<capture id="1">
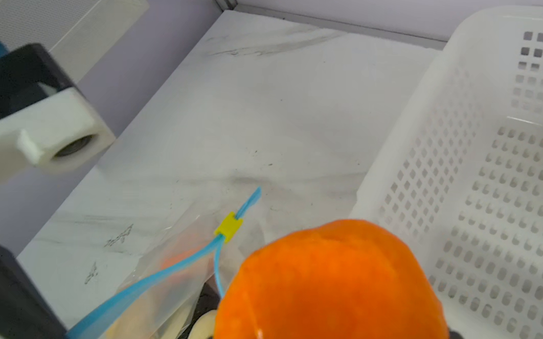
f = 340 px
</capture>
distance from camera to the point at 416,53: 42 centimeters.
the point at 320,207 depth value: 39 centimeters.
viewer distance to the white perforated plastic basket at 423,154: 27 centimeters.
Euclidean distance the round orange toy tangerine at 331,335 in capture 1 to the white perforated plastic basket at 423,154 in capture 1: 23 centimeters.
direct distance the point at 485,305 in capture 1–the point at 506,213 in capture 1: 8 centimeters.
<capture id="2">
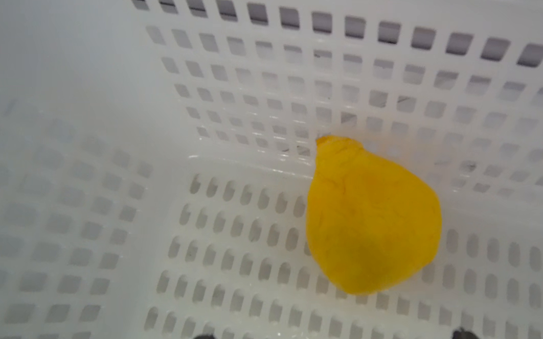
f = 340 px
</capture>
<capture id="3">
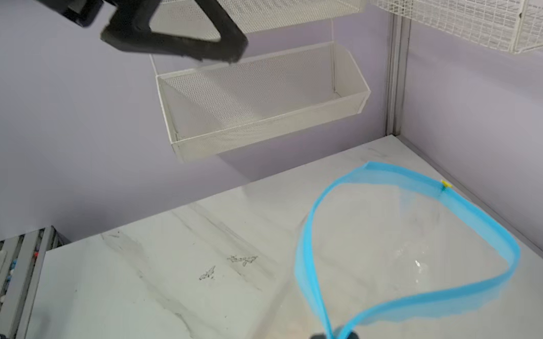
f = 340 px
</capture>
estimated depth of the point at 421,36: 65 centimeters.
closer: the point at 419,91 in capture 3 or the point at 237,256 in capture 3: The point at 237,256 in capture 3.
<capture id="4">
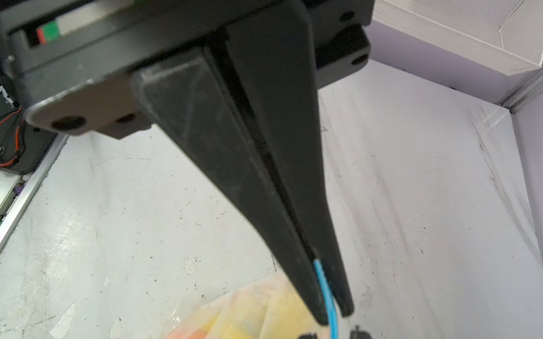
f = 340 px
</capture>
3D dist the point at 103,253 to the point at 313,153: 38 centimeters.
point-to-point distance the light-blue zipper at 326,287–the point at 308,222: 2 centimeters.
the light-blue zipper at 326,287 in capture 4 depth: 9 centimeters.
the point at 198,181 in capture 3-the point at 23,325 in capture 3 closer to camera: The point at 23,325 in capture 3.
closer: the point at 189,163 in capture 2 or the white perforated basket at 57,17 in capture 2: The white perforated basket at 57,17 in capture 2.
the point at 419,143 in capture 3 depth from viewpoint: 75 centimeters.
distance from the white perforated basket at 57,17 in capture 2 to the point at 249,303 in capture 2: 13 centimeters.
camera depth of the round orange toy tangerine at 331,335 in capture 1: 8 centimeters.
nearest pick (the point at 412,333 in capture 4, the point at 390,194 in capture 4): The point at 412,333 in capture 4.
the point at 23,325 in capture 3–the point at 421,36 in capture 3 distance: 79 centimeters.
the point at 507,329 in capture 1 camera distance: 25 centimeters.
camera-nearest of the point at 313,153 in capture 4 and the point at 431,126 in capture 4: The point at 313,153 in capture 4.
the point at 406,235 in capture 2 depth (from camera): 12 centimeters.
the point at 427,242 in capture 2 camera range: 13 centimeters.
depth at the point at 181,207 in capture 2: 19 centimeters.
